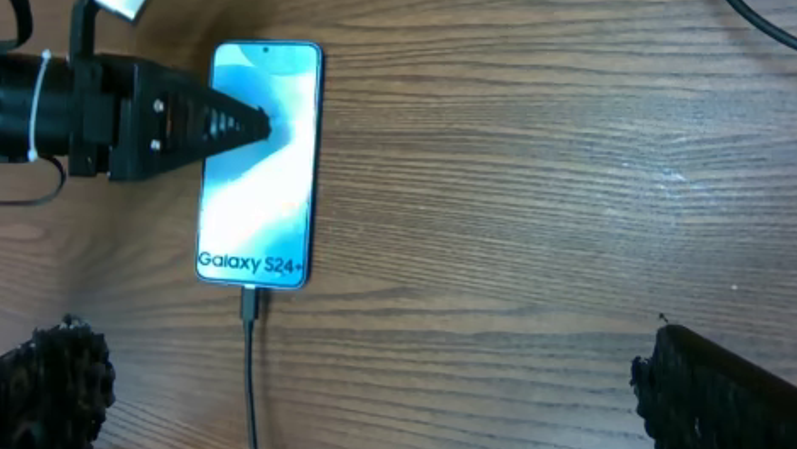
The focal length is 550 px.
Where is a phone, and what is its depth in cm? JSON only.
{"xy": [257, 206], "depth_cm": 35.9}
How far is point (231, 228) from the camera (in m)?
0.361
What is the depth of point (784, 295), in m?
0.238
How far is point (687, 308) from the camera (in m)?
0.254
